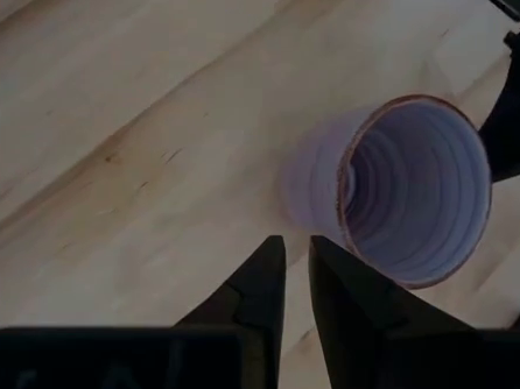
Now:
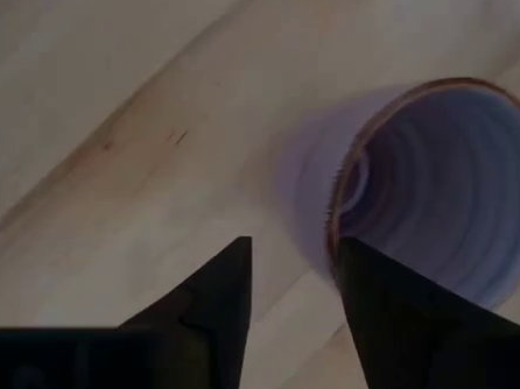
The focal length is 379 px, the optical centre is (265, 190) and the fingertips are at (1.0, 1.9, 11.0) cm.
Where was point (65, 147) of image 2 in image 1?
[73, 157]
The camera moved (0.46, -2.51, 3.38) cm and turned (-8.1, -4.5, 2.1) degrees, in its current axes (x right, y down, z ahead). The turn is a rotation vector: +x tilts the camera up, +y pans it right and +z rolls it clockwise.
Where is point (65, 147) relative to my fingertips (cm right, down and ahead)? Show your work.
Match in image 1: (73, 157)
Lens distortion: small
Corrected for the turn = (73, 157) rotated by (8.1, 4.5, -2.1) degrees = (104, 111)
Shift in x = 104 - 65 = 39 px
Pixels from centre = 104 - 265 = -161 px
Depth = (focal length * move right - pixels from centre * move ahead) / shift = (379 * 0.46 - (-161) * 3.38) / 39 = (174.34 - (-544.18)) / 39 = 718.52 / 39 = 18.4 cm
Right of the camera = (x - centre x) * depth / focal length = (65 - 265) * 18.4 / 379 = -9.7 cm
Down from the camera = (y - centre y) * depth / focal length = (147 - 190) * 18.4 / 379 = -2.1 cm
Offset = (right, down, depth) - fingertips = (-9.7, -2.1, 18.4) - (1.0, 1.9, 11.0) = (-10.7, -4.0, 7.4) cm
Between the fingers? no
